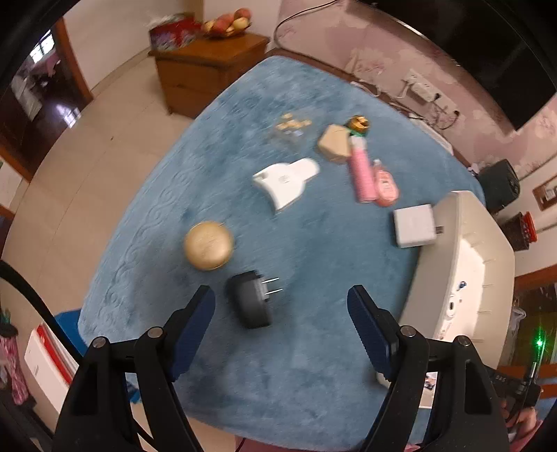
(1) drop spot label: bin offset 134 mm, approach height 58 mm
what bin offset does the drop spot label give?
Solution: The label gives a bin offset of 134 mm.
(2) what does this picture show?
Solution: It shows a cloth-covered table with assorted small objects and an open white box, seen from above with black gripper fingers in the foreground.
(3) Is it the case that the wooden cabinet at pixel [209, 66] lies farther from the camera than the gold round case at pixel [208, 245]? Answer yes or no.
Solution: Yes
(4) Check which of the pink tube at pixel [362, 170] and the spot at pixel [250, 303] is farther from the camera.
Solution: The pink tube
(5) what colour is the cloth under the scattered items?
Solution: The cloth is blue-grey.
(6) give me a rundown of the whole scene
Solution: A table with a blue-grey cloth has small items spread over it, including a round tan one, a dark one with a metallic knob, some white ones and a couple of pink ones. An open white box sits on the right side, and black gripper fingers stick up from the bottom edge. Around the table there's a pale floor and a small wooden cabinet at the top left.
